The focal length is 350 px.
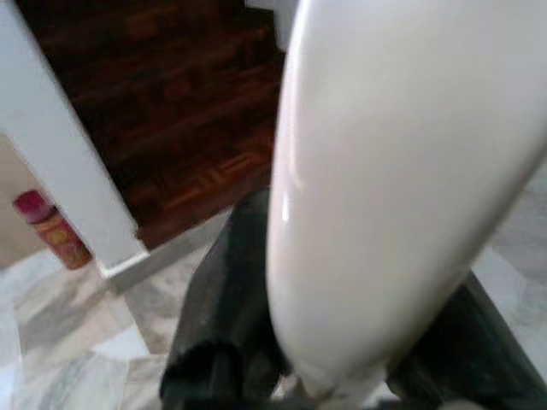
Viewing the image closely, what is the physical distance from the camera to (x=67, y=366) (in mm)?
916

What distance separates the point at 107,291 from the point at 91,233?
0.265 meters

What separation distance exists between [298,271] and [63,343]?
115.0 cm

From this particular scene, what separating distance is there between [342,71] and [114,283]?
110.5 cm

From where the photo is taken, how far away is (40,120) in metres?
0.779

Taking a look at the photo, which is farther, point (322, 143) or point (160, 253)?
point (160, 253)

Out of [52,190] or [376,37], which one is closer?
[376,37]

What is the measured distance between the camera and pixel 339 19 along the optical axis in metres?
0.057

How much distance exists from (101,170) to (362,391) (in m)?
0.926

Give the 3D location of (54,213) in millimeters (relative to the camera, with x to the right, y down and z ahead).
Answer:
(-672, 34, 1074)

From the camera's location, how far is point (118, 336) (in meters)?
0.956

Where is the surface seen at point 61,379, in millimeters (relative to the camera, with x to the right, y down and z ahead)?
(-536, 457, 891)

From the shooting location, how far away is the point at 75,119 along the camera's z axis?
825 mm

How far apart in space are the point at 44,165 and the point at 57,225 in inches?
13.23

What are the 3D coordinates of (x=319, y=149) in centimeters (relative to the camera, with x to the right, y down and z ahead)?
(0.8, -0.9, 5.9)

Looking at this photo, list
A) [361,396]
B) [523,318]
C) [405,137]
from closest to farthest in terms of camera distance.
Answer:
[405,137]
[361,396]
[523,318]

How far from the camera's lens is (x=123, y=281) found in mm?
1036

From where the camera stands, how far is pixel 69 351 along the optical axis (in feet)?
3.122

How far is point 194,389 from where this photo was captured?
0.067m

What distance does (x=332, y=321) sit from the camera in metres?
0.066

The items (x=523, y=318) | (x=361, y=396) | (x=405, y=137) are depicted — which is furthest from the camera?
(x=523, y=318)

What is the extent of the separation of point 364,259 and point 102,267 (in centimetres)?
109.2

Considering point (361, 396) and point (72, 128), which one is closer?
point (361, 396)
